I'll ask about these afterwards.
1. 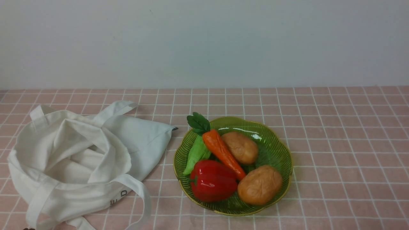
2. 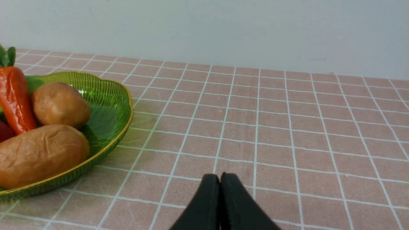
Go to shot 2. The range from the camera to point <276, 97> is 48 cm.
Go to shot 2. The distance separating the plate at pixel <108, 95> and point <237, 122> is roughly 19 cm.
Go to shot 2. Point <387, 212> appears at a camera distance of 30 cm.
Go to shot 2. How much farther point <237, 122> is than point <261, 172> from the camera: 8 cm.
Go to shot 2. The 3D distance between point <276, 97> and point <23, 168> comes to 36 cm.
